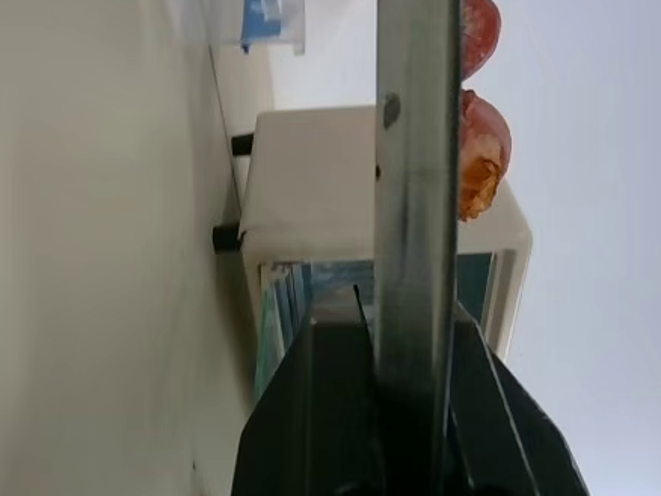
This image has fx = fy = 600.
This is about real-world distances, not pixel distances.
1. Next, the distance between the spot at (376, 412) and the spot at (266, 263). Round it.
approximately 26 cm
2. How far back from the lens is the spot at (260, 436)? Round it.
approximately 6 cm
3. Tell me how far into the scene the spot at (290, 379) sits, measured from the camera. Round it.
approximately 7 cm
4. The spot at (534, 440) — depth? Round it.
approximately 6 cm
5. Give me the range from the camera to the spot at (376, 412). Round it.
approximately 6 cm
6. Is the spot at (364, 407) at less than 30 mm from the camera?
no
